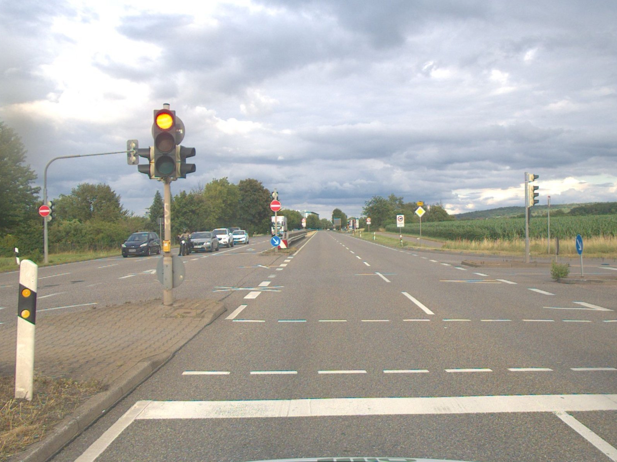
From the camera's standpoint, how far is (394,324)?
33.0 ft

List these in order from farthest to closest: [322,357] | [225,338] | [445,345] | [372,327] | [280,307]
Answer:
[280,307] → [372,327] → [225,338] → [445,345] → [322,357]

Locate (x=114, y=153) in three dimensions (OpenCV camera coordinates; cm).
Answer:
(-1110, -425, 3611)

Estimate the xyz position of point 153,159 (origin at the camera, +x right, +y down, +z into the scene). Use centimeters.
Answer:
(-278, -121, 1126)

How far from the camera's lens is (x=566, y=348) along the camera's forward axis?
7.92 metres

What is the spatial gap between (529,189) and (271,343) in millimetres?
20570

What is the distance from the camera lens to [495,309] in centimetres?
1191

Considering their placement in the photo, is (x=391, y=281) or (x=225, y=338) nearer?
(x=225, y=338)

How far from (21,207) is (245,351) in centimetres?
3433

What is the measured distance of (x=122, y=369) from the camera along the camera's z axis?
634 cm

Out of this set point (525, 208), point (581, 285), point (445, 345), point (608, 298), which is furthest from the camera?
point (525, 208)

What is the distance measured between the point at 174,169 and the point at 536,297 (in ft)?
28.3

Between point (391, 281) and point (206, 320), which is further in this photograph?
point (391, 281)

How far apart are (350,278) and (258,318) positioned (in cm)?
876

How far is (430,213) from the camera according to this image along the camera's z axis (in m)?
46.2

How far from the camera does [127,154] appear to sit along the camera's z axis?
36.5m

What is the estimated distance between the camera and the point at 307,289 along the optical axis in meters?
15.9

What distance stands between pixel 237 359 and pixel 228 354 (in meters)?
0.28

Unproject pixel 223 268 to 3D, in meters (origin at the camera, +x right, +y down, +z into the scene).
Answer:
(-3.39, 1.43, 24.93)

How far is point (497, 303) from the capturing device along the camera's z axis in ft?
41.7

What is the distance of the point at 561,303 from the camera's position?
13048 millimetres

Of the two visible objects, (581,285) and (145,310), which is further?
(581,285)

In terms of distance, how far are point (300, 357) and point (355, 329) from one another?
2.09m
